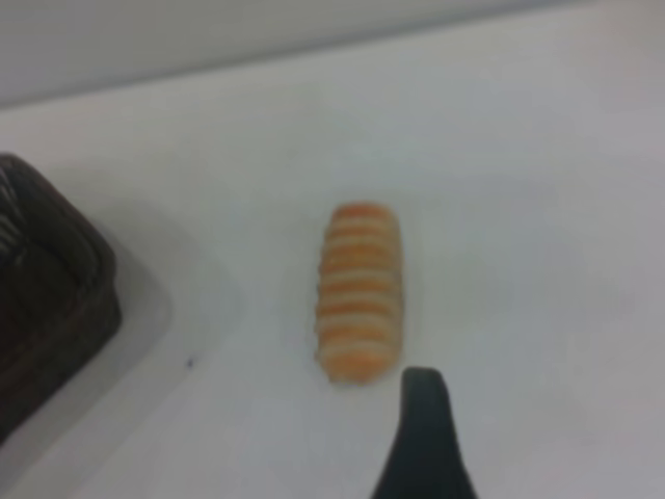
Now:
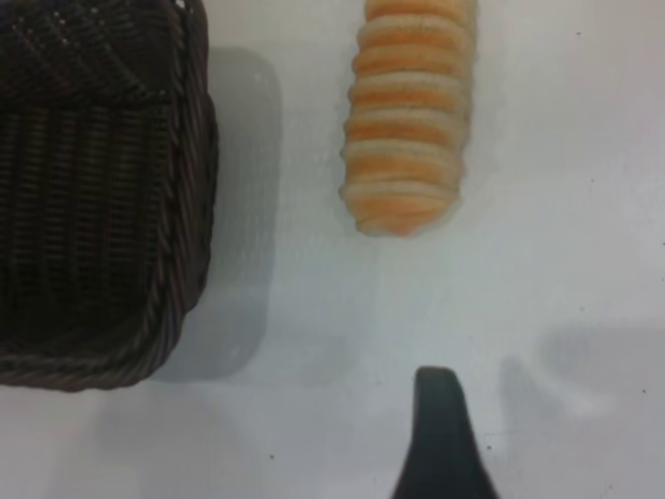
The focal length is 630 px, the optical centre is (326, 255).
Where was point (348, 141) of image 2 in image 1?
[319, 320]
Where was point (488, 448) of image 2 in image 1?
out of view
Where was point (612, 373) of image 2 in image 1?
[529, 475]
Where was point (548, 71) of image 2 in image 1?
[452, 267]
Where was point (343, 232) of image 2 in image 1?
[319, 388]
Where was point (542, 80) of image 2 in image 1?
[450, 273]
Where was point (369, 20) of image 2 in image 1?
[327, 240]
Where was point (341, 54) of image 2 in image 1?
[310, 264]
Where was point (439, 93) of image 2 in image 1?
[379, 282]
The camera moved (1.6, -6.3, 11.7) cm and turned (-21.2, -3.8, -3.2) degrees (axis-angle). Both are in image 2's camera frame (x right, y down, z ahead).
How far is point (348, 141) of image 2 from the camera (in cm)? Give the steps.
In image 1: (319, 320)
Lens distortion: small
Without the rotation = (319, 320) rotated by (21.2, 3.8, 3.2) degrees = (365, 83)
Disparity in y = 83 - 141 = -58 px
Pixels from centre = 83 - 255 = -172 px
Depth = (focal length * move down - pixels from centre * move ahead) / disparity = (630 * (-6.3) - (-172) * 11.7) / (-58) = (-3969 - (-2012.4)) / (-58) = -1956.6 / (-58) = 33.7 cm
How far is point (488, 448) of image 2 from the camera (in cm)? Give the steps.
In image 1: out of view, so can't triangulate
Depth by eye ≈ 31.3 cm
